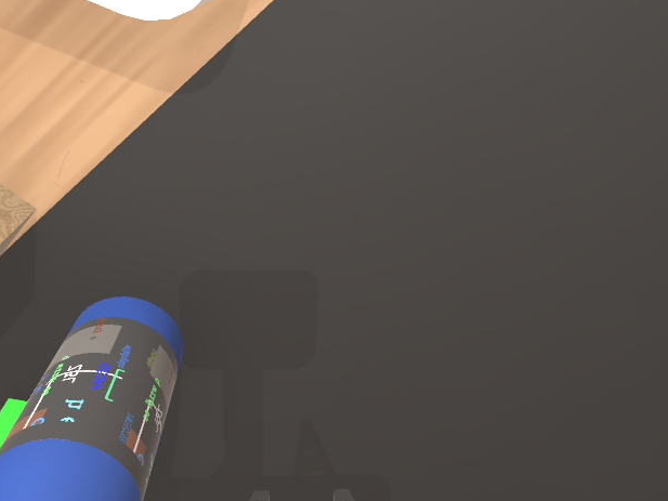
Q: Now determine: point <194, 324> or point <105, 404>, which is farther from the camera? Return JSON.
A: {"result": "point <194, 324>"}
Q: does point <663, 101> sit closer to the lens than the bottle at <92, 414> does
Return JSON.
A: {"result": false}
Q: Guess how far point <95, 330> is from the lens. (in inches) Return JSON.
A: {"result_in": 8.6}
